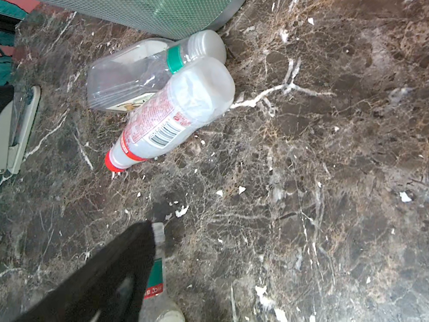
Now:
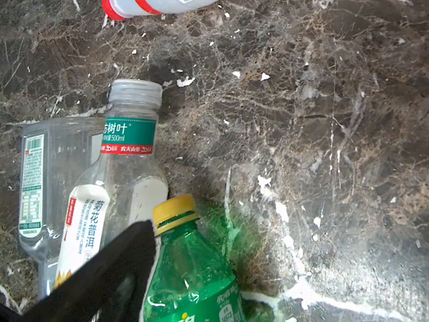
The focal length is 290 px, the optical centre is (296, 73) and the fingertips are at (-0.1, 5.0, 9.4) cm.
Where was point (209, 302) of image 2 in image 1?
out of view
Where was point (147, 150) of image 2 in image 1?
[158, 289]
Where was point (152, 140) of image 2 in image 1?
[161, 278]
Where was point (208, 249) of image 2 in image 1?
out of view
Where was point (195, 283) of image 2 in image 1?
out of view
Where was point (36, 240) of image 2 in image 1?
out of view
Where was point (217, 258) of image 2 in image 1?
out of view
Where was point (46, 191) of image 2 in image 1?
out of view
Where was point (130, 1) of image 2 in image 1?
[124, 157]
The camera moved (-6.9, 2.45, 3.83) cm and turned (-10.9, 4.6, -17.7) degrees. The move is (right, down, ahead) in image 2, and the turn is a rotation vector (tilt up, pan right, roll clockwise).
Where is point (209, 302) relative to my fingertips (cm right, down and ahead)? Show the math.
Match in image 1: out of view, so can't triangulate
Depth by eye ≈ 18.3 cm
Right of the camera ≈ -5.5 cm
Down from the camera ≈ 13.5 cm
From the fingertips = (right, down, depth) - fingertips = (-5.5, 13.5, 18.3) - (-0.1, 5.0, 9.4) = (-5.4, 8.5, 8.9) cm
Between the fingers? no
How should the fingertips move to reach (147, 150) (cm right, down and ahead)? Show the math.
Match in image 1: (158, 289)
Lens distortion: small
Without the rotation = (158, 289) rotated by (10.9, -4.6, 17.7) degrees = (95, 171)
Disparity in x = 95 - 147 = -52 px
Pixels from centre = 95 - 296 = -201 px
Depth = (focal length × move right - pixels from centre × move ahead) / disparity = (290 × (-6.9) - (-201) × 3.83) / (-52) = (-2001 - (-769.83)) / (-52) = -1231.17 / (-52) = 23.7 cm
Right of the camera ≈ -12.1 cm
Down from the camera ≈ 5.9 cm
From the fingertips = (right, down, depth) - fingertips = (-12.1, 5.9, 23.7) - (-0.1, 5.0, 9.4) = (-12.0, 0.9, 14.3) cm
Between the fingers? no
